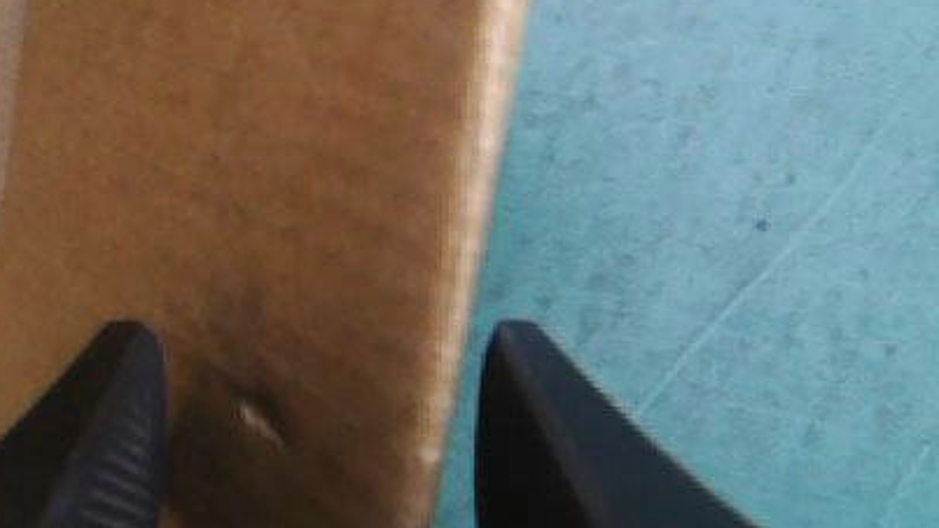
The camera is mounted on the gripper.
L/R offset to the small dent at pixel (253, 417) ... left: 6 mm
